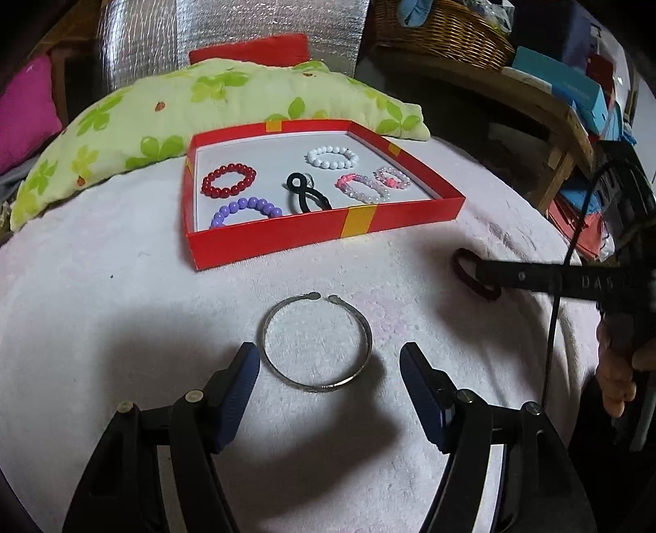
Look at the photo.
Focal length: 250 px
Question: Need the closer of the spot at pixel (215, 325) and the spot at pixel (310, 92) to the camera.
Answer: The spot at pixel (215, 325), by the look of it.

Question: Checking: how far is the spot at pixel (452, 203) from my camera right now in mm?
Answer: 226 millimeters from the camera.

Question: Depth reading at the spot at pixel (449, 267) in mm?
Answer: 196 millimeters.

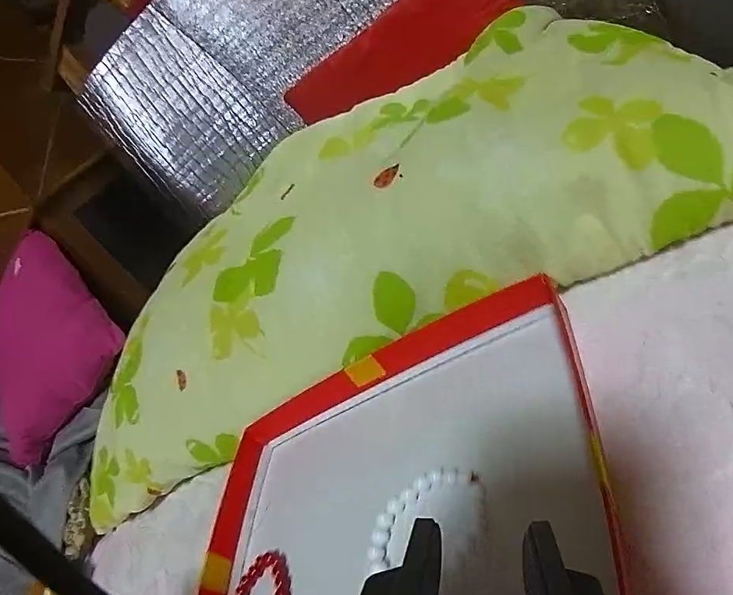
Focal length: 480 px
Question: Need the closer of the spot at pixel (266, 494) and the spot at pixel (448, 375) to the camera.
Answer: The spot at pixel (448, 375), by the look of it.

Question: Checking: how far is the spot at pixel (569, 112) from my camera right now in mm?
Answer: 261 millimeters from the camera.

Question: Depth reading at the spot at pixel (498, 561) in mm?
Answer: 176 millimeters.

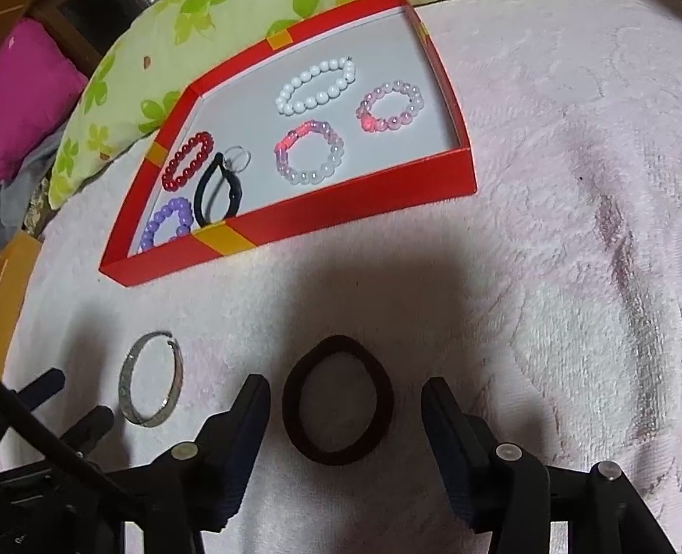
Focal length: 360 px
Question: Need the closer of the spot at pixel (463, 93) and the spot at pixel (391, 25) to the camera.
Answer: The spot at pixel (463, 93), by the look of it.

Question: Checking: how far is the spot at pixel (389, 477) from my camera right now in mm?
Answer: 120 millimeters from the camera.

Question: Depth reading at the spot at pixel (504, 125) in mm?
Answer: 179 millimeters.

